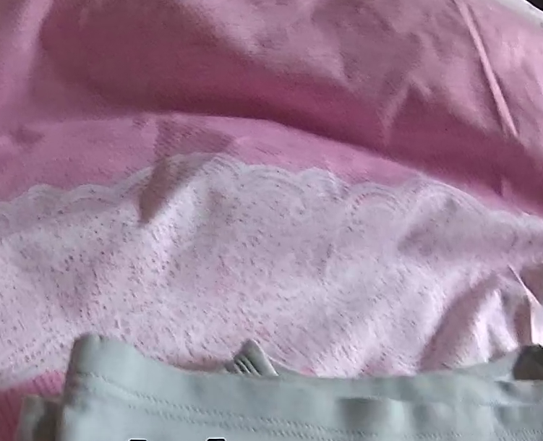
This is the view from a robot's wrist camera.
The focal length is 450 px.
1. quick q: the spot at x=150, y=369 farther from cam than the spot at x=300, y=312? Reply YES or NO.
NO
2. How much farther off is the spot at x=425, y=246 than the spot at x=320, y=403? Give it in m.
0.093
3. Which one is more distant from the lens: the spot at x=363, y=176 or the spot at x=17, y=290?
spot at x=363, y=176
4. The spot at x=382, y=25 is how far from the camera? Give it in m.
0.280
